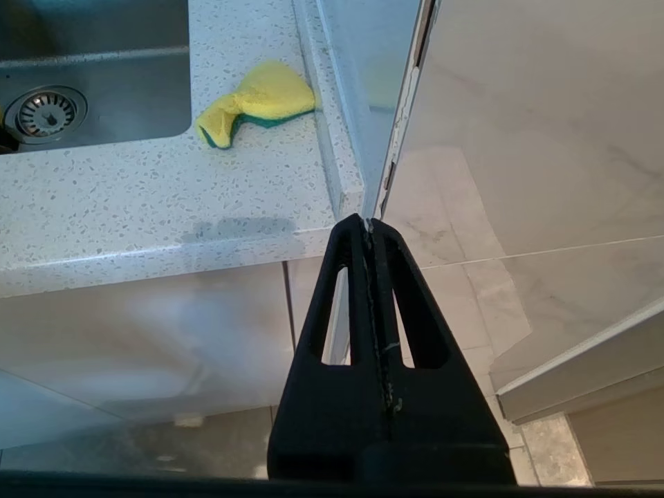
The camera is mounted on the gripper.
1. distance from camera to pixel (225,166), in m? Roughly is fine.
Around 0.34 m.
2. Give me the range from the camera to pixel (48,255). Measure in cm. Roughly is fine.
The camera is 30 cm from pixel (48,255).
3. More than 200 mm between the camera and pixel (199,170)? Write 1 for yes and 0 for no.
1
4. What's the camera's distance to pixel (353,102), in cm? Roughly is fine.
29 cm from the camera.
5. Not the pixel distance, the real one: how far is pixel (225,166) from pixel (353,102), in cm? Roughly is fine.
It comes to 11 cm.
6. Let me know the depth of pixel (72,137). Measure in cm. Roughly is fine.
Depth: 63 cm.
